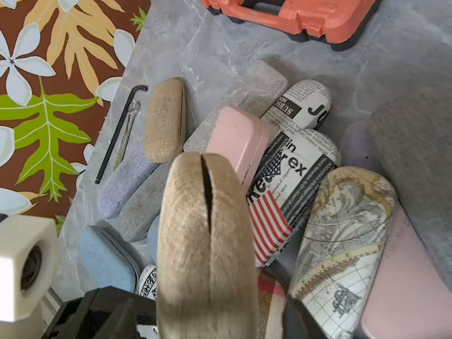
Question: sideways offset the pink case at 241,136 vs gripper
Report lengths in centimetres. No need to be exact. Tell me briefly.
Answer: It's 4cm right.

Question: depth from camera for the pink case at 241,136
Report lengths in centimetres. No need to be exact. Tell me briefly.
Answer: Maybe 30cm.

